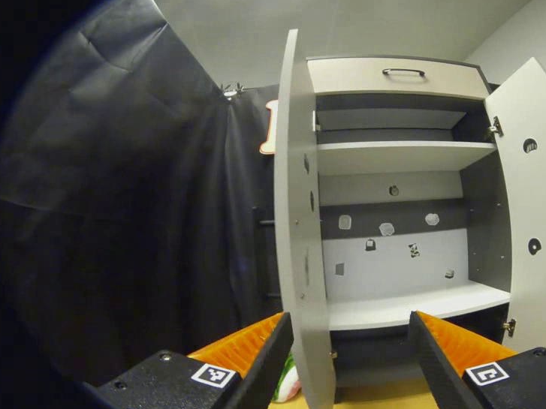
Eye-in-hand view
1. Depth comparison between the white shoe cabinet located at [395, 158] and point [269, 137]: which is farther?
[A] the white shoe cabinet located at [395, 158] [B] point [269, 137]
B
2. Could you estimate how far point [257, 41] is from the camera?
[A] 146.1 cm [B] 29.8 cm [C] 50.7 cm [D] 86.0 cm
A
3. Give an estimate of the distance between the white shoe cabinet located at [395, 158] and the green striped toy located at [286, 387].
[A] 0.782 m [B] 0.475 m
A
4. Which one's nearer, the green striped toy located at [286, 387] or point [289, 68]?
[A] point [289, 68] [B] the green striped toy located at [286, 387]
A
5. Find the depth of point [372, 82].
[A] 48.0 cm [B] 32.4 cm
A
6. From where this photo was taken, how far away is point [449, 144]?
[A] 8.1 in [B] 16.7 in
B
